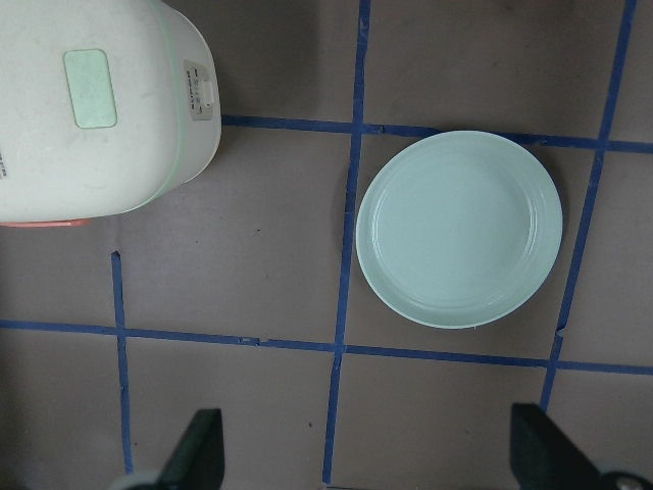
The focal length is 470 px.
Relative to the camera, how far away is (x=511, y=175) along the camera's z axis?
46.0 cm

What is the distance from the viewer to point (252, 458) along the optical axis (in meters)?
0.579

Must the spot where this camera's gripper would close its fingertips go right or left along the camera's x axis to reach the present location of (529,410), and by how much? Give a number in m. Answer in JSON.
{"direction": "right", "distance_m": 0.047}

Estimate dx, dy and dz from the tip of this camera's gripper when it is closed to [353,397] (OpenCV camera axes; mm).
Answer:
(14, 122, 390)

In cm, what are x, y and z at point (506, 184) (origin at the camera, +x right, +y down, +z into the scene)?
(17.2, -5.7, 46.6)

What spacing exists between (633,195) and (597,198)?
0.035 meters

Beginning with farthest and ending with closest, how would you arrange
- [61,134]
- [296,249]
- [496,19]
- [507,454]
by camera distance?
[507,454] > [296,249] > [496,19] > [61,134]

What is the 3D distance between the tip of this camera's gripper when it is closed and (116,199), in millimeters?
233

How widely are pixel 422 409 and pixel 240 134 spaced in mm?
371

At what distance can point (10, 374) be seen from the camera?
1.829ft

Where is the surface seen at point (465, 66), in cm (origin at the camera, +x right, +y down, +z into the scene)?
(12.6, -16.6, 44.6)

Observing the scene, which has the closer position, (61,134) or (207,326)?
(61,134)

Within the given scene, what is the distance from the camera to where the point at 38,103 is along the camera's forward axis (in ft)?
0.935

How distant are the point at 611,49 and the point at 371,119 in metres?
0.231

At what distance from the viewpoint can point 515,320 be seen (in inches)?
20.31

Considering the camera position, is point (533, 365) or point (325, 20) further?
point (533, 365)

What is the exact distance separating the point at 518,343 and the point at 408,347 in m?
0.122

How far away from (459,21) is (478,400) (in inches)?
15.98

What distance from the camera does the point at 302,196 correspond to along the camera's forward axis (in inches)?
19.14

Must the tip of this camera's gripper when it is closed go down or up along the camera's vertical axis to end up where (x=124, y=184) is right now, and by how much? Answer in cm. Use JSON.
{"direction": "up", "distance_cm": 9.7}

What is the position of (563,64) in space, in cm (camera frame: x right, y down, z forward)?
(21.8, -16.7, 44.3)

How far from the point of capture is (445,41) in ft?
1.446

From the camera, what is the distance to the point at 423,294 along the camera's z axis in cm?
50.1

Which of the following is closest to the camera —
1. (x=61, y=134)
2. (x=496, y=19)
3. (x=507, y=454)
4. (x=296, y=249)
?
(x=61, y=134)

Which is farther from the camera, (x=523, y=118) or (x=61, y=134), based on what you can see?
(x=523, y=118)

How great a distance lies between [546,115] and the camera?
0.456m
